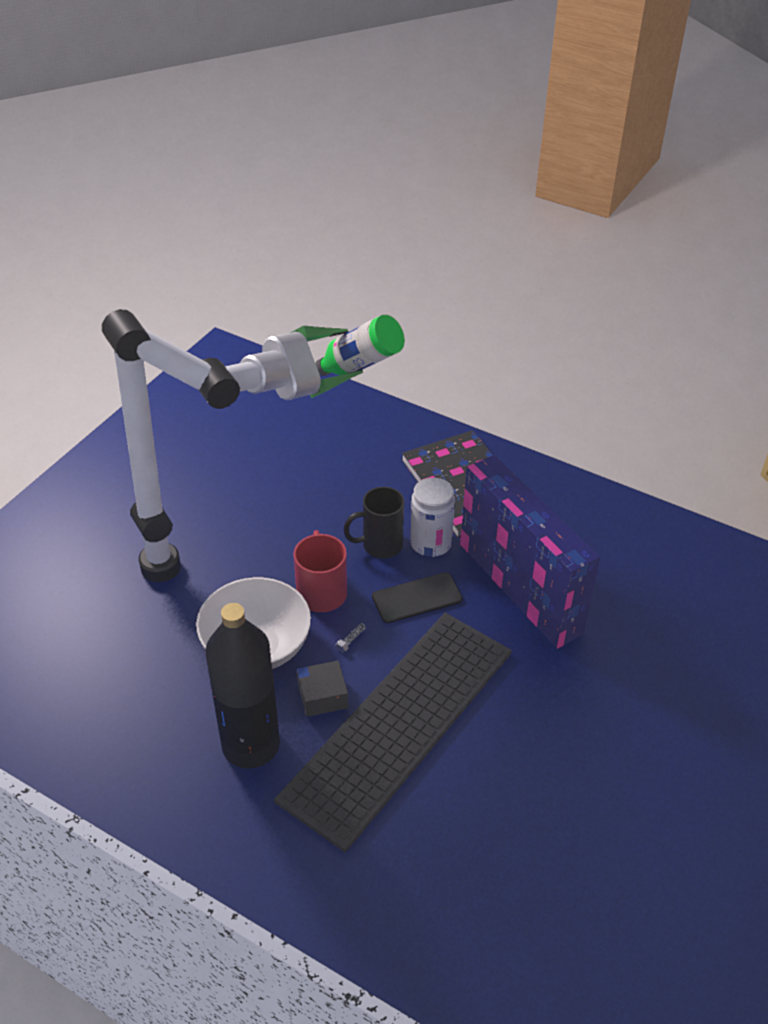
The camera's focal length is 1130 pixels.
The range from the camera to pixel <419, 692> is 175 centimetres.
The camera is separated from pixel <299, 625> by 182 centimetres.
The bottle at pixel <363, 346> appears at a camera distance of 180 centimetres.
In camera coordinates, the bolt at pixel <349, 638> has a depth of 182 centimetres.
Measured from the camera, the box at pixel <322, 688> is 172 centimetres away.
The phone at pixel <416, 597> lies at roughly 189 centimetres from the camera.
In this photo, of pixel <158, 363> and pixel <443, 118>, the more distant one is pixel <443, 118>.
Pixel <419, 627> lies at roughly 186 centimetres from the camera.
